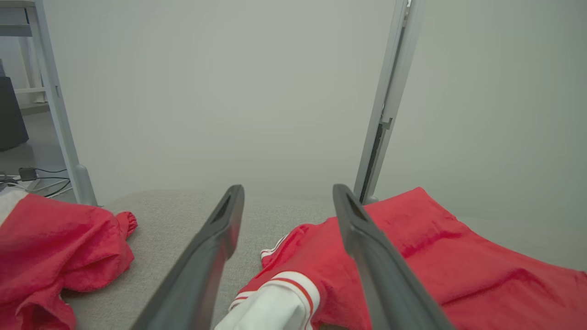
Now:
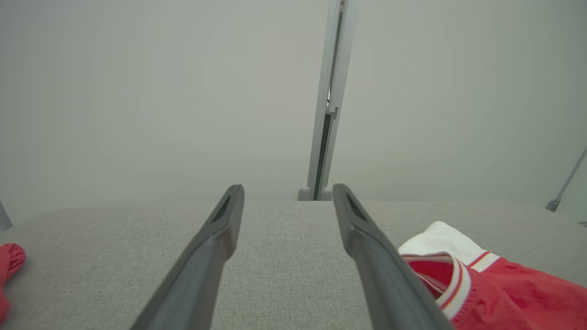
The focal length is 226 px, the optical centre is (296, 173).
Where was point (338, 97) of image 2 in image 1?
[393, 108]
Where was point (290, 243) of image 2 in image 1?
hidden
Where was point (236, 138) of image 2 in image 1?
[292, 141]
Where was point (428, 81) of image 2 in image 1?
[490, 96]
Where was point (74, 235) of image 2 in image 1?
[169, 211]
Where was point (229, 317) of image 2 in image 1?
hidden
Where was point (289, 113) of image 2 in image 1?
[343, 121]
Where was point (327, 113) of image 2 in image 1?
[380, 123]
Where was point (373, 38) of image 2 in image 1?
[434, 52]
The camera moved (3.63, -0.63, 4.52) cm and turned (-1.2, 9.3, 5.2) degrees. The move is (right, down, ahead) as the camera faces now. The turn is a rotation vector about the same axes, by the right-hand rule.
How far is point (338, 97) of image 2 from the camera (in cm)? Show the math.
In image 1: (393, 108)
Lens distortion: small
With the camera's turn undone = (393, 108) rotated by (1.2, -9.3, -5.2) degrees = (346, 100)
Parallax in x = 346 - 338 = 8 px, too small to triangulate
Depth by eye ≈ 65.6 cm
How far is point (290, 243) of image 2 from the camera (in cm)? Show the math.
In image 1: hidden, so can't triangulate
Depth by eye ≈ 30.0 cm
